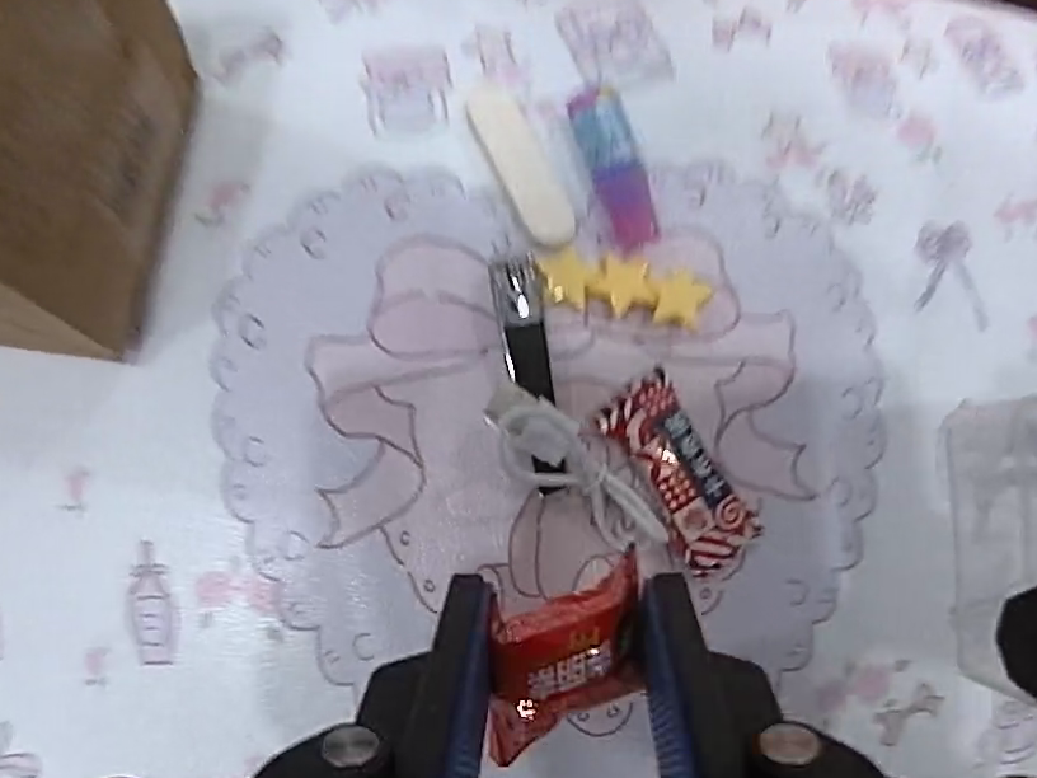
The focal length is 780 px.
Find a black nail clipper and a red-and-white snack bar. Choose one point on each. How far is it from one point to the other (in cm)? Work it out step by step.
Black nail clipper: pixel (525, 342), depth ≈ 24.1 cm
Red-and-white snack bar: pixel (684, 476), depth ≈ 24.3 cm
Offset in the image plane ≈ 6.5 cm
Depth offset = 24.3 - 24.1 = 0.2 cm
Total distance = √(offset in the image plane² + depth offset²) = √(6.5² + 0.2²) = 6.5 cm
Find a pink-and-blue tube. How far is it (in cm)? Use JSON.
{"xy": [614, 164], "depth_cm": 24.9}
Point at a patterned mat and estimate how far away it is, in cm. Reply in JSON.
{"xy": [42, 520], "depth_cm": 21.7}
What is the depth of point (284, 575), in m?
0.23
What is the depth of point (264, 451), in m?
0.23
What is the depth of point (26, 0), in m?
0.12
